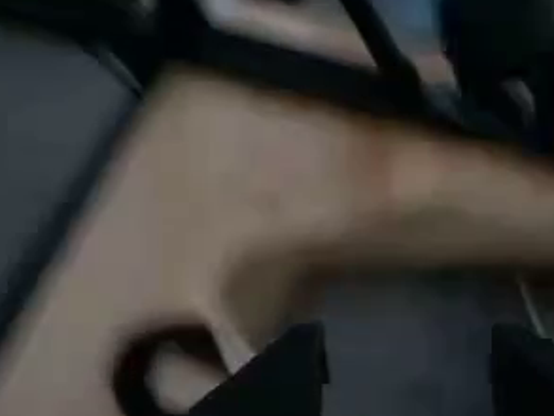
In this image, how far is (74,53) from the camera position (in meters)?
0.567

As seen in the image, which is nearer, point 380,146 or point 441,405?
point 441,405

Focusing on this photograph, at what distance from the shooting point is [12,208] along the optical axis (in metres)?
0.413

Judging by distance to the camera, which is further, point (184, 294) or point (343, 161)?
point (343, 161)

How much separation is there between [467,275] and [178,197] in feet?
0.718

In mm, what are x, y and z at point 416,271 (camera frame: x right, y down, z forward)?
(102, 46, 437)

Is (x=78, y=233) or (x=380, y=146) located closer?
(x=78, y=233)

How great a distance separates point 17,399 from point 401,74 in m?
0.390

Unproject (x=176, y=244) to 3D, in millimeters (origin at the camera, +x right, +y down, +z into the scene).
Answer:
(-65, 25, 416)

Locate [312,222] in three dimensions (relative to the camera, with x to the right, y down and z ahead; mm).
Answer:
(28, 11, 456)

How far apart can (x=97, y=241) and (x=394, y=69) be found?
0.290 meters

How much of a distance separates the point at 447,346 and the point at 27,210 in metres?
0.286

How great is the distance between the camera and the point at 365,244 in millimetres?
448

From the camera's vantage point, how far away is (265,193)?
47.2cm

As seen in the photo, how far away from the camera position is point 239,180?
478 mm

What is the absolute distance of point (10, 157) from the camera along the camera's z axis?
451 mm

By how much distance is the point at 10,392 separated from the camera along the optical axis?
0.317 metres

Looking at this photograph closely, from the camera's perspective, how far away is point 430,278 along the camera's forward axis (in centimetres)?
43.2

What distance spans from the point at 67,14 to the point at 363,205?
0.314 m

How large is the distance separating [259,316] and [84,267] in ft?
0.364

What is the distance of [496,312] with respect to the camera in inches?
16.49
